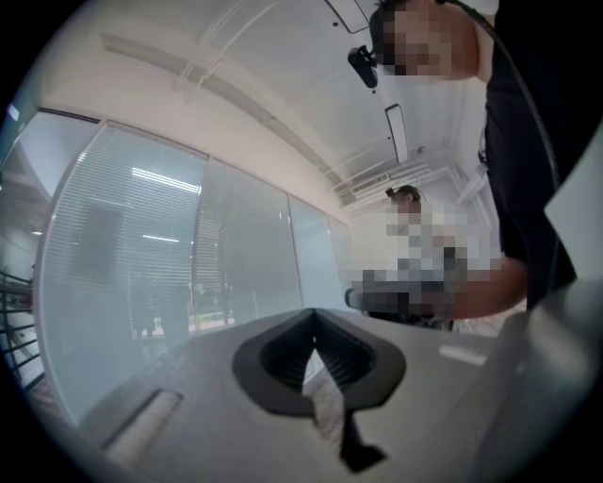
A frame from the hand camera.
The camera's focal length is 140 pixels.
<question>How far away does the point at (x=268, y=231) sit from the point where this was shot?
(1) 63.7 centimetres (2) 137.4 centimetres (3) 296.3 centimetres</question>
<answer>2</answer>
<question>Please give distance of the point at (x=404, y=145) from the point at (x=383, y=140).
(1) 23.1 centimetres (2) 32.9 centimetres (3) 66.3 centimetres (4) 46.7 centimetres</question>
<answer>3</answer>
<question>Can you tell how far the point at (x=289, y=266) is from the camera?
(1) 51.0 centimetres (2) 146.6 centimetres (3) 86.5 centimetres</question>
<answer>2</answer>
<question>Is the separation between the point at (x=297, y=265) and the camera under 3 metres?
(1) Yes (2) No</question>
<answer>1</answer>
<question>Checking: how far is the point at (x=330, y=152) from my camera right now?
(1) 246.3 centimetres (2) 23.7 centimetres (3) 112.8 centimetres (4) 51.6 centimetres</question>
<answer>1</answer>
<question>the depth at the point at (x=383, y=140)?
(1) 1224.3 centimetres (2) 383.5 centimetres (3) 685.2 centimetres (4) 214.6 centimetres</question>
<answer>4</answer>
